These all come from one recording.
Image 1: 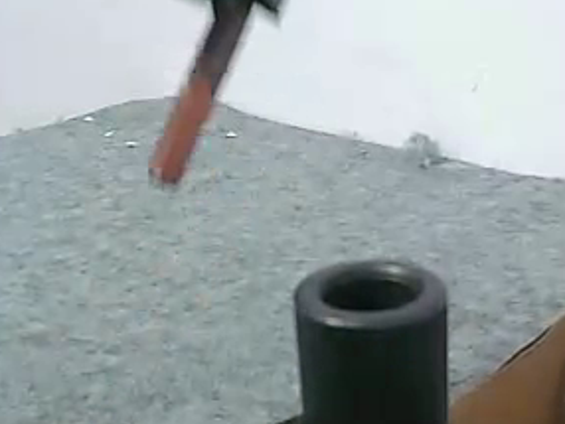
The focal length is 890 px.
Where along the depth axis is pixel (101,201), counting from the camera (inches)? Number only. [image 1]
20.5

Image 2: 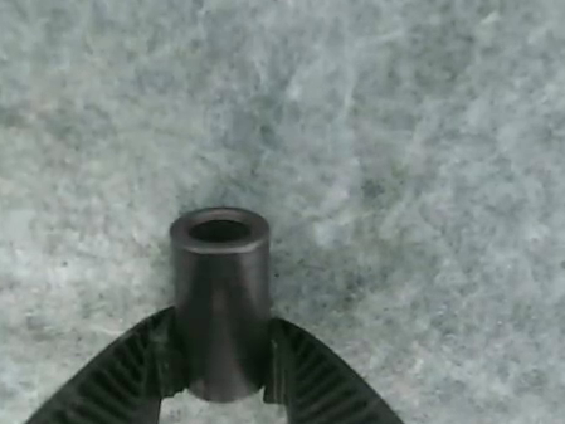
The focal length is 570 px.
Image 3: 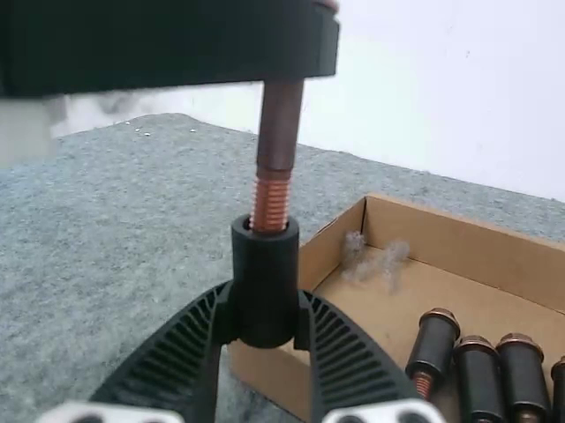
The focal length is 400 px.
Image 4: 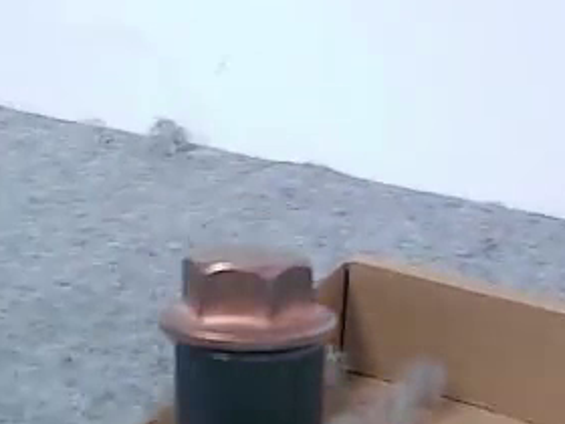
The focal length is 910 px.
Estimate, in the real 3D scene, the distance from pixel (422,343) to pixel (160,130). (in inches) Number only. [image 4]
12.4

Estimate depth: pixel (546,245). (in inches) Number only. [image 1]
17.3

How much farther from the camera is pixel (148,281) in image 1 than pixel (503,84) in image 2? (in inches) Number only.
12.1

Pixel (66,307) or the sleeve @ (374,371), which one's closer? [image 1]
sleeve @ (374,371)

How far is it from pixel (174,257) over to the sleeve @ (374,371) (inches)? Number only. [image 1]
13.8

